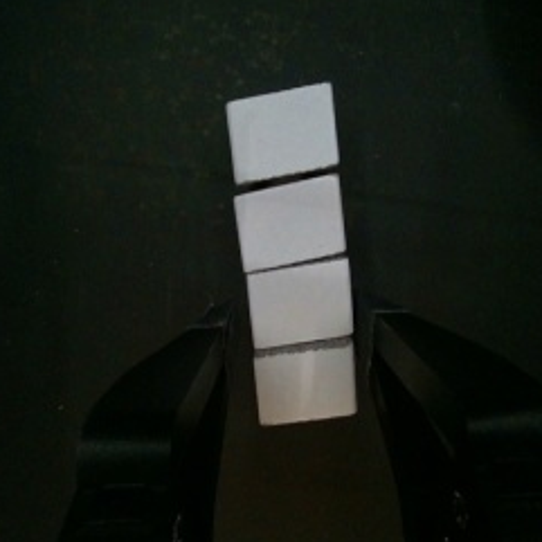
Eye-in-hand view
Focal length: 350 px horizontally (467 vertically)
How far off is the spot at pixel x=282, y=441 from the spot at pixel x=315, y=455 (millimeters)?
18 mm
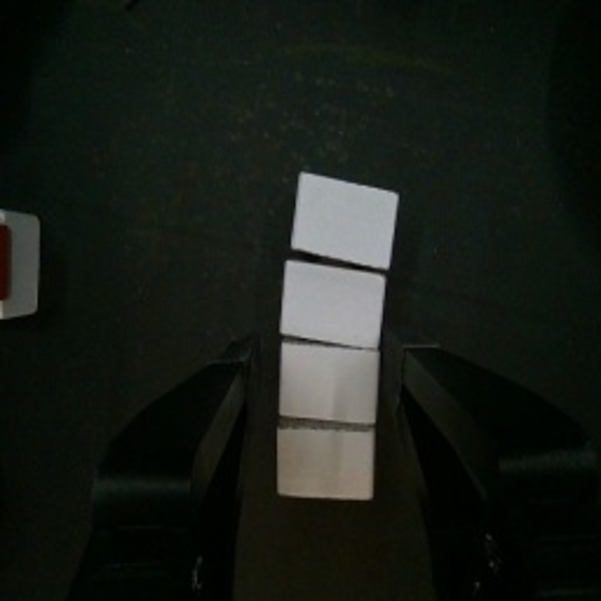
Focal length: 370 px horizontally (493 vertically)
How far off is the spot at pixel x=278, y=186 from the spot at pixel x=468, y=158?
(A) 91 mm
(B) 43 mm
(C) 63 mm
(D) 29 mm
(A)
